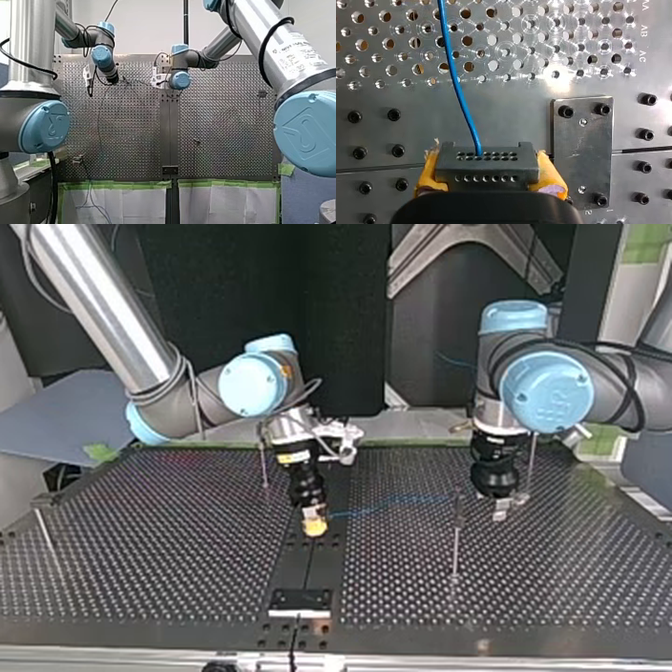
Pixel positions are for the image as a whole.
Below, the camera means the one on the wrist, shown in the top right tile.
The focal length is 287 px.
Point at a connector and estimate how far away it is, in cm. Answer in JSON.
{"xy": [487, 165], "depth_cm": 11.3}
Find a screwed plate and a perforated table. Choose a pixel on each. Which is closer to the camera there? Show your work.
Screwed plate: pixel (581, 147), depth ≈ 24.5 cm
Perforated table: pixel (336, 47), depth ≈ 21.9 cm
Depths: 21.9 < 24.5
Closer to the camera: perforated table
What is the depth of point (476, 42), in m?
0.225
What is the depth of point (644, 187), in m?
0.262
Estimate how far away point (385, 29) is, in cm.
21.8
